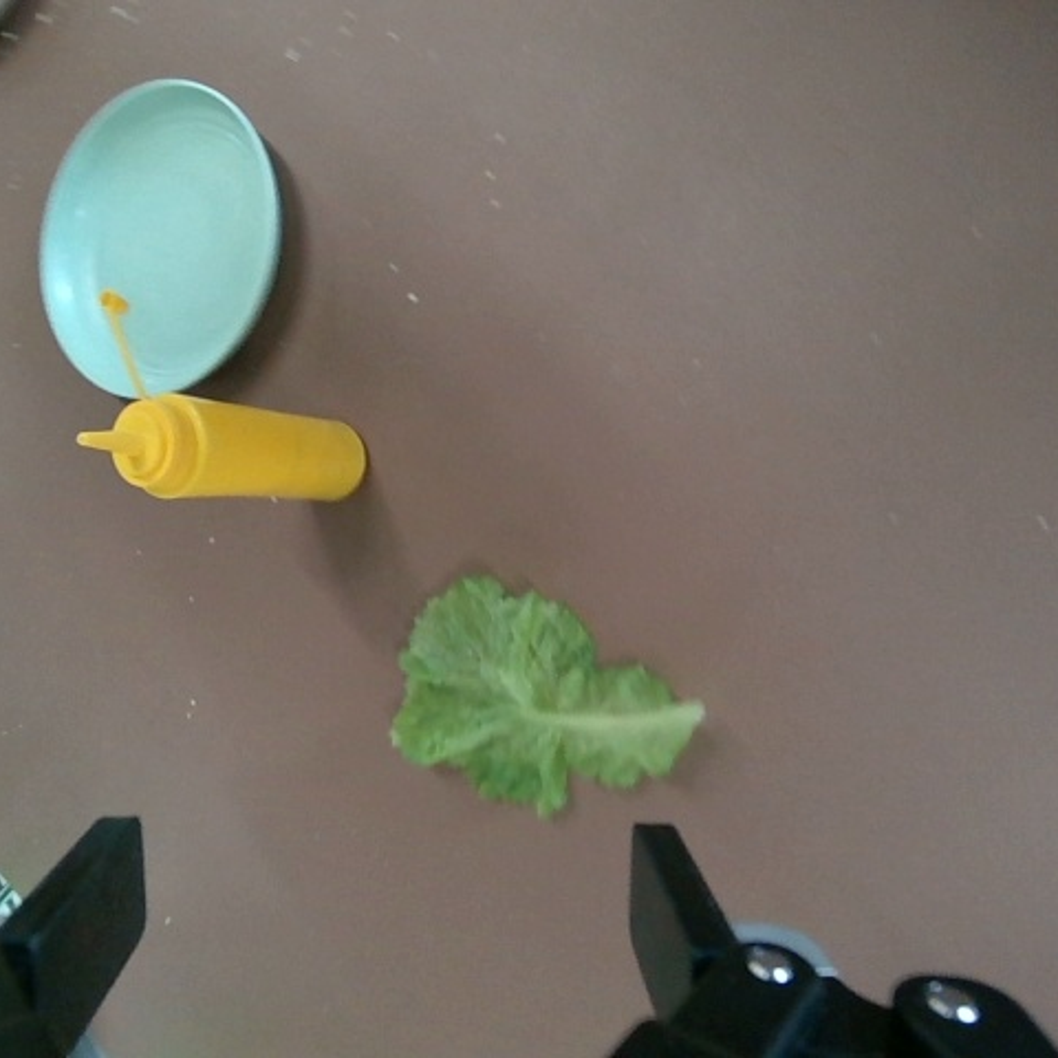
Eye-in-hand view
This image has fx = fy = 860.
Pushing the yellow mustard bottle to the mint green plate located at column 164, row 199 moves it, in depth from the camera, farther
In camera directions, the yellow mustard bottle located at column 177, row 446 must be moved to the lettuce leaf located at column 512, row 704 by 149mm right, 125mm down and 67mm forward.
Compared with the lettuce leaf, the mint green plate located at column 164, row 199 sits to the left in the photo.
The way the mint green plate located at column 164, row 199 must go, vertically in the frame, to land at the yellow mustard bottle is down.
